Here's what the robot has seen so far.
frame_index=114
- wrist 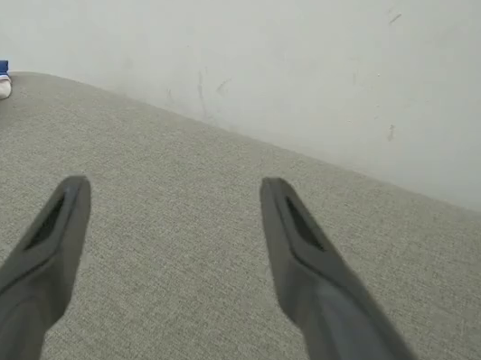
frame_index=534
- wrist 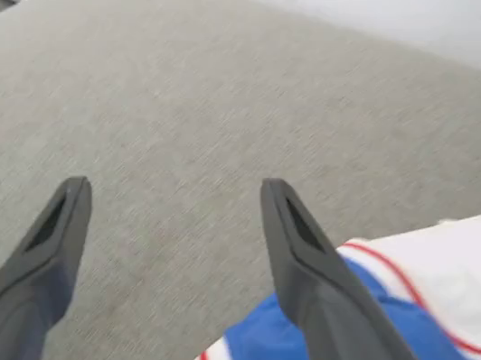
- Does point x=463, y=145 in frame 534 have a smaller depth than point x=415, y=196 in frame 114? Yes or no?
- yes
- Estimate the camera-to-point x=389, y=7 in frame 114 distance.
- approx. 18.6 inches
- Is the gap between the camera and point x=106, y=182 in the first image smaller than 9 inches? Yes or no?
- no
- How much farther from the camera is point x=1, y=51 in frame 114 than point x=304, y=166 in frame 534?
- 20.4 inches
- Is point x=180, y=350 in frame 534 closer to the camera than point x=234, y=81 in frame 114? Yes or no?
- yes
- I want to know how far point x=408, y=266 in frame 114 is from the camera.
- approx. 12.8 inches
